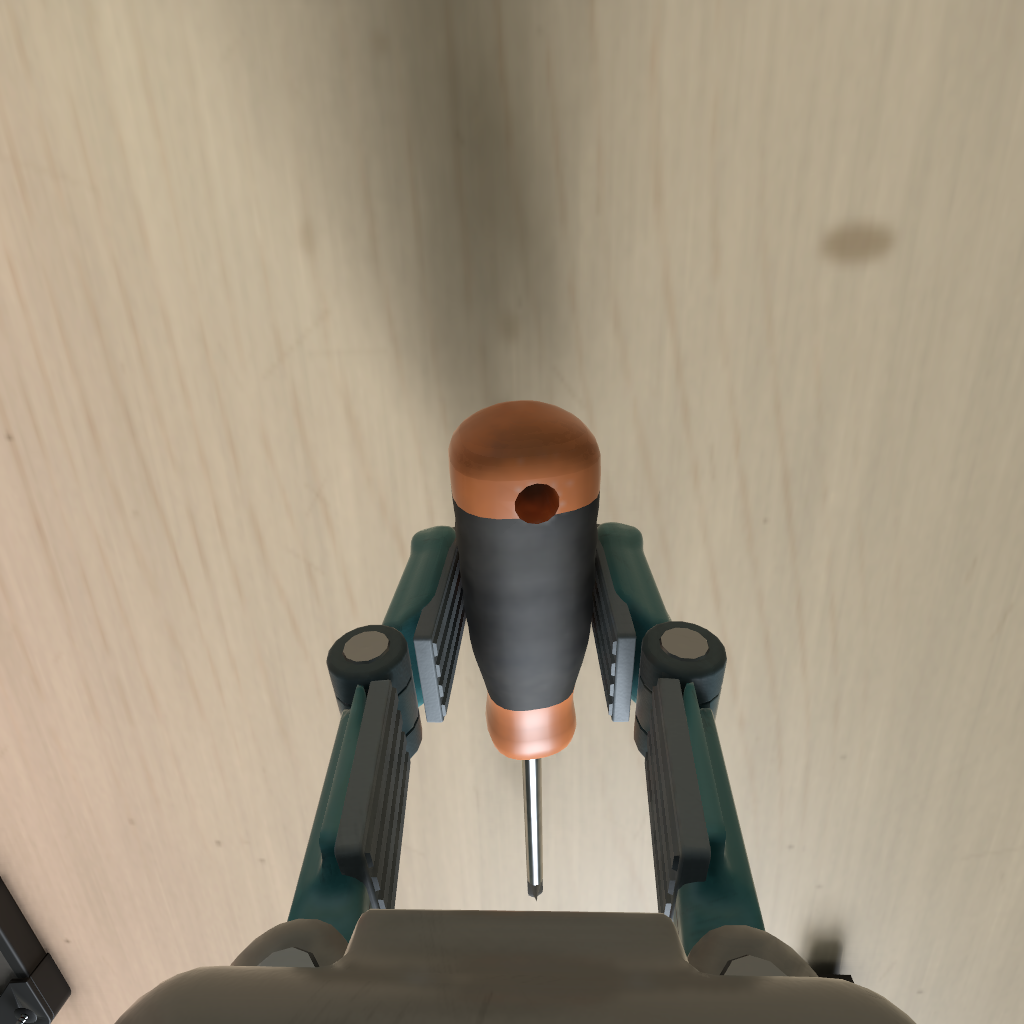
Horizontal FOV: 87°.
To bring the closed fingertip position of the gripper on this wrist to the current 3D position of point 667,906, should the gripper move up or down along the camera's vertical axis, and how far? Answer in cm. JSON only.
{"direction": "down", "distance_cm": 3.3}

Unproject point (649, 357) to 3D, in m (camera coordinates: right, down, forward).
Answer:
(0.044, -0.049, 0.173)

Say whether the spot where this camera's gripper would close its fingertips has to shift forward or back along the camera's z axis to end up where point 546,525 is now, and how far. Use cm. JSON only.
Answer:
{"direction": "back", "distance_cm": 2.6}

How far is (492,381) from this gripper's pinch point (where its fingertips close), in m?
0.08

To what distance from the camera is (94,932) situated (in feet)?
0.89

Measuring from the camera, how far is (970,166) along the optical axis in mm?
153

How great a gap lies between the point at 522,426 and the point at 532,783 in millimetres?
124

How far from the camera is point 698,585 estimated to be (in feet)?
0.65

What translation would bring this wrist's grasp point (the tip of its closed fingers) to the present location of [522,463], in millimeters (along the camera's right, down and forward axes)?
(-2, -30, -33)

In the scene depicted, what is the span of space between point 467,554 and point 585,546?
1.00 inches

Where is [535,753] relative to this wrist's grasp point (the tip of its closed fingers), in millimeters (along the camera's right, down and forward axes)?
(3, 46, 16)

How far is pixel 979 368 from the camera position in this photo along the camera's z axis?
0.17m

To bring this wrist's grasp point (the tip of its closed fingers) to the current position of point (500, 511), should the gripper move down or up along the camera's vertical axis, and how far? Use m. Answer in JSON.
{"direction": "up", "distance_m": 0.021}

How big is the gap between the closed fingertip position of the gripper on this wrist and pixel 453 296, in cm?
9.8

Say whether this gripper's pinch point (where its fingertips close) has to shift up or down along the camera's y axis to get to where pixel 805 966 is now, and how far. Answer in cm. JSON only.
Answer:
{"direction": "down", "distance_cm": 2.6}

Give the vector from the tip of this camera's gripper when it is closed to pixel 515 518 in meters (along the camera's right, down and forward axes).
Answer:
(-0.003, -0.020, -0.028)

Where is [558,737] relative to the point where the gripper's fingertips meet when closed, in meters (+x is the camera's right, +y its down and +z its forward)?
(0.009, 0.042, 0.015)

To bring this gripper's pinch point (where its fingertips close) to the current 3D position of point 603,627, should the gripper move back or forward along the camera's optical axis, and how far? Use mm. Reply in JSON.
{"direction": "back", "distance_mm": 18}

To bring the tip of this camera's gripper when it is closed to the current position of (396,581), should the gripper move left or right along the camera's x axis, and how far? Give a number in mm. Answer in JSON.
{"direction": "left", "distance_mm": 47}
